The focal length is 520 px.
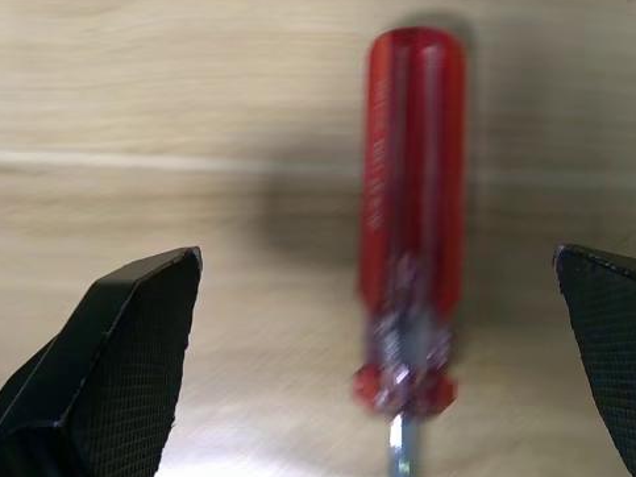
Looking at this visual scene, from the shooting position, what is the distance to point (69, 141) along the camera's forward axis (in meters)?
0.138

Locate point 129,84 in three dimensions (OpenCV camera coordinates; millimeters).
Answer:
(-51, -41, 138)

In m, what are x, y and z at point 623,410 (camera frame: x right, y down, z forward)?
(0.047, 0.027, 0.079)

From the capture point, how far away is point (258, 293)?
13.1 centimetres

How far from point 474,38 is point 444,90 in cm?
2.4

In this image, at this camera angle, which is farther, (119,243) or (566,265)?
(119,243)

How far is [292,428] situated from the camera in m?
0.129

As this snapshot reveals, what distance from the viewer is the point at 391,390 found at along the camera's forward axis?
0.397 feet

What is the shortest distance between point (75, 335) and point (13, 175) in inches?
3.65

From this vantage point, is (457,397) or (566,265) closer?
(566,265)

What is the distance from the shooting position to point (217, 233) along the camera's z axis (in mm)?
133

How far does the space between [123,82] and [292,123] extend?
48mm

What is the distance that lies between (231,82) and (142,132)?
2.7cm

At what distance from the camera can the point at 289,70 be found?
13.6 cm

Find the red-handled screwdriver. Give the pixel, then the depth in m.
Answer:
(411, 208), 0.120 m

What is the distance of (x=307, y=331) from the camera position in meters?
0.129

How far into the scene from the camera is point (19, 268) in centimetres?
13.8
